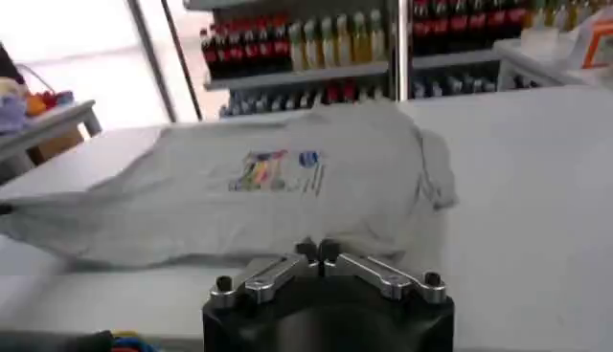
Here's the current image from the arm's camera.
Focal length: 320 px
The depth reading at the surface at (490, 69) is 131cm.
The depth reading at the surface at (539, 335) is 26cm.
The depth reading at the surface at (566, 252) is 33cm.
